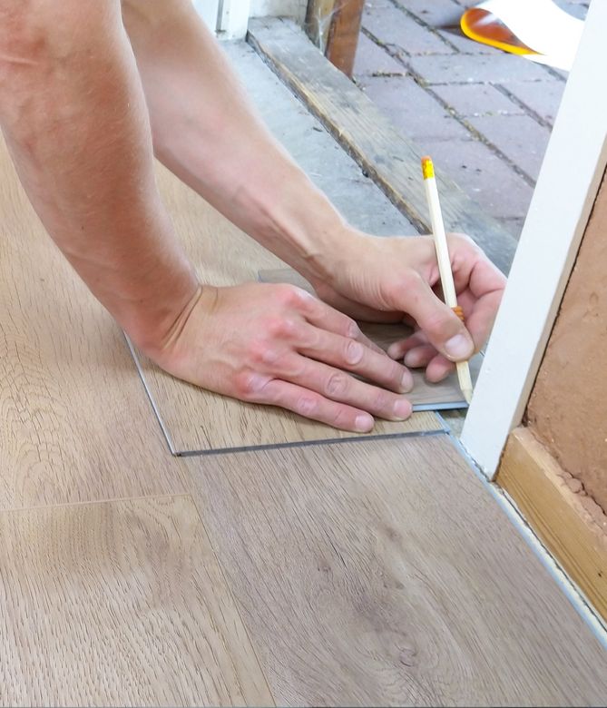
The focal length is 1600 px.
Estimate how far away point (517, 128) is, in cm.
181.5
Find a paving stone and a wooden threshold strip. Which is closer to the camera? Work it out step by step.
Paving stone: at (477, 68), depth ≈ 196.5 cm
Wooden threshold strip: at (371, 136), depth ≈ 158.3 cm
Depths: 158.3 < 196.5
Closer to the camera: wooden threshold strip
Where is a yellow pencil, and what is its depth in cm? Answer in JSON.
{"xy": [444, 264], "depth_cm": 118.8}
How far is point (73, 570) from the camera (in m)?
1.016
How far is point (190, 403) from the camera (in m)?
1.149
